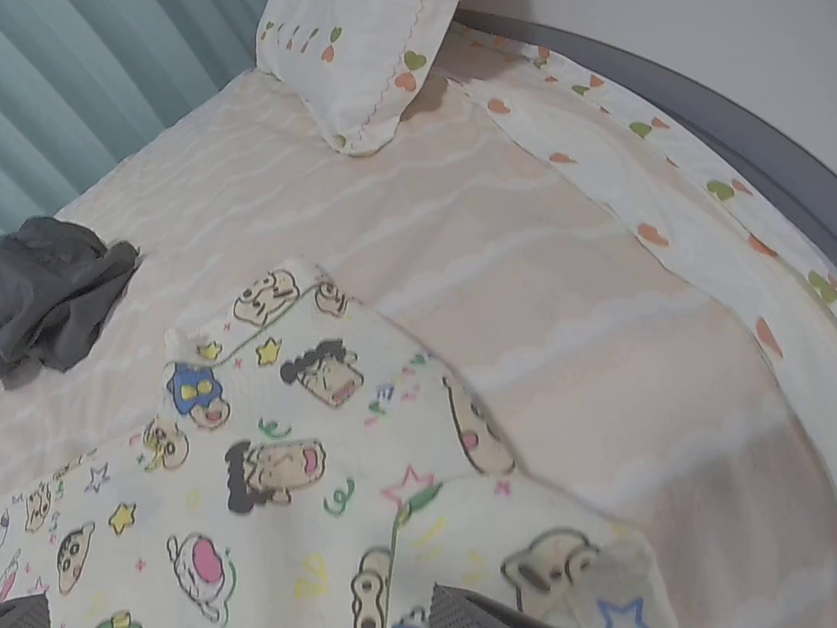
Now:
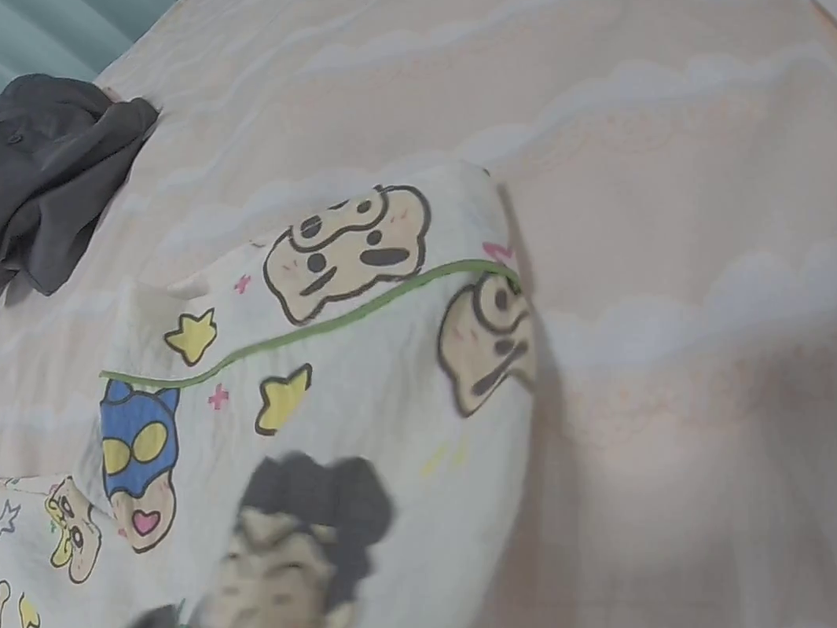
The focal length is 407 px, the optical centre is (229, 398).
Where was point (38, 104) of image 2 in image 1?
[57, 239]
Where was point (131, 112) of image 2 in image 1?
[126, 250]
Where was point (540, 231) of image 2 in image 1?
[347, 291]
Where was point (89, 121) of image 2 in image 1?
[94, 254]
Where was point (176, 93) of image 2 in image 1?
[149, 239]
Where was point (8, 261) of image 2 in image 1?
[33, 346]
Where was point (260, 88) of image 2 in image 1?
[216, 240]
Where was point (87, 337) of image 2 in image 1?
[120, 381]
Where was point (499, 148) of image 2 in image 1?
[332, 264]
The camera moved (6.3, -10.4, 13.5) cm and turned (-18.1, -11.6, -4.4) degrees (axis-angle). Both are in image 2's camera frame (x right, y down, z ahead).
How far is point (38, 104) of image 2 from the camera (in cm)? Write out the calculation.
In image 1: (57, 239)
Lens distortion: too large to triangulate
Depth by eye: about 29.4 cm
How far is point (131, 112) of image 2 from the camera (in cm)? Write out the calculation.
In image 1: (126, 250)
Lens distortion: too large to triangulate
Depth by eye: about 28.2 cm
